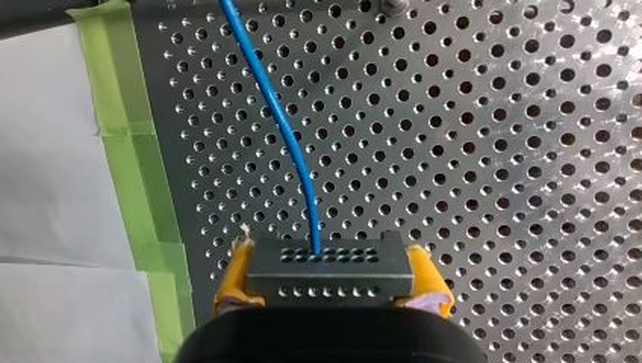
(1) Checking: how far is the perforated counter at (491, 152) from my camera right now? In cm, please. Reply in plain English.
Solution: The perforated counter at (491, 152) is at a depth of 31 centimeters.
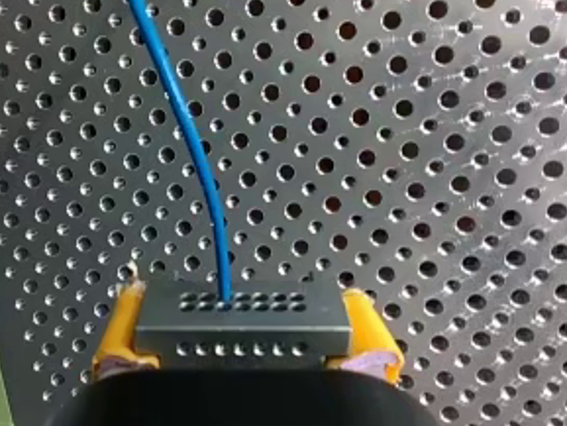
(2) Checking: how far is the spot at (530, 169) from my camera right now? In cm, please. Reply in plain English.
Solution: The spot at (530, 169) is at a depth of 28 centimeters.
